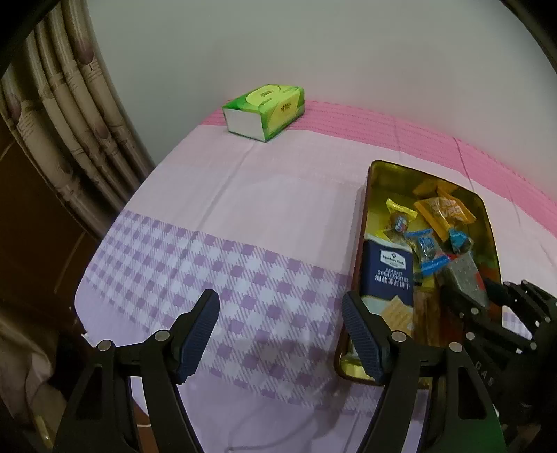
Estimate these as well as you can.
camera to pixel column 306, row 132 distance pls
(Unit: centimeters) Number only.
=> 35.1
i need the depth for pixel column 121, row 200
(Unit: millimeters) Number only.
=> 753
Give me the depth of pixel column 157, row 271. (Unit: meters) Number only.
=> 0.230
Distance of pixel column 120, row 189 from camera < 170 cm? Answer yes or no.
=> Yes
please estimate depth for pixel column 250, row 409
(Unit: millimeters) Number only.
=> 145
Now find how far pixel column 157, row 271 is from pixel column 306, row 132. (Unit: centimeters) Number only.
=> 32.6
